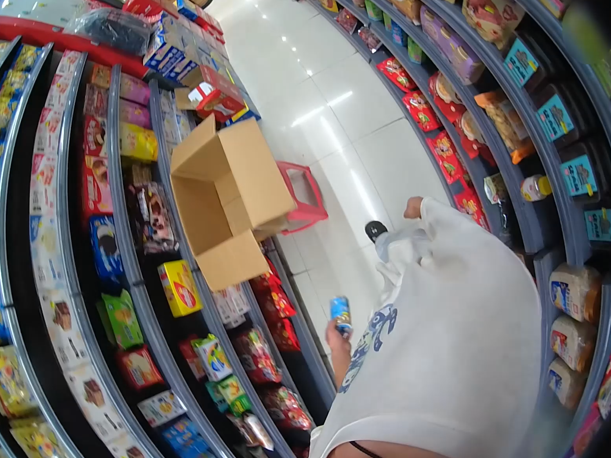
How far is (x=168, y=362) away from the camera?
61.0 centimetres

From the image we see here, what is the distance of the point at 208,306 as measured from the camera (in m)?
0.902

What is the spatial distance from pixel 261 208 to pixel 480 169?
880 mm

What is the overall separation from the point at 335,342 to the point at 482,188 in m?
0.802

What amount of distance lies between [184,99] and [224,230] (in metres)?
0.938

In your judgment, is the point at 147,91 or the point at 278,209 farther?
the point at 147,91

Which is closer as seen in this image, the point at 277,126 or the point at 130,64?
the point at 130,64

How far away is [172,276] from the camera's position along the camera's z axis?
80.7 centimetres

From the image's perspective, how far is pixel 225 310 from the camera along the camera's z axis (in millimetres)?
995

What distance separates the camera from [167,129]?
1.141 metres

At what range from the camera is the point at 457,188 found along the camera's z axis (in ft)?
3.515

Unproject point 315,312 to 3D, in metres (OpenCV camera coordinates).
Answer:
(0.069, 0.546, 1.515)

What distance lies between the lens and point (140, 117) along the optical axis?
0.970m

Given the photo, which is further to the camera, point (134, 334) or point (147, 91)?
point (147, 91)

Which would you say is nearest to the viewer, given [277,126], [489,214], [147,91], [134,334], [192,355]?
[134,334]

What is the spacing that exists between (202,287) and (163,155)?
2.175 feet

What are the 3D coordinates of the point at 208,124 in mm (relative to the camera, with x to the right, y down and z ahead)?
(-395, -436, 873)

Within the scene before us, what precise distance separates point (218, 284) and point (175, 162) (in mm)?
551

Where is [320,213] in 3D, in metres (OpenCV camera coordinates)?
(0.087, -0.091, 1.416)

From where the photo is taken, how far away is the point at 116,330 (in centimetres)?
56.3

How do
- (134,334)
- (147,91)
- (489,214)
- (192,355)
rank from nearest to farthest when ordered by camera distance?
(134,334), (489,214), (192,355), (147,91)

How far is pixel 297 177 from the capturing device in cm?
152.8

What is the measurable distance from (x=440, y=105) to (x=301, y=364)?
164.0 centimetres
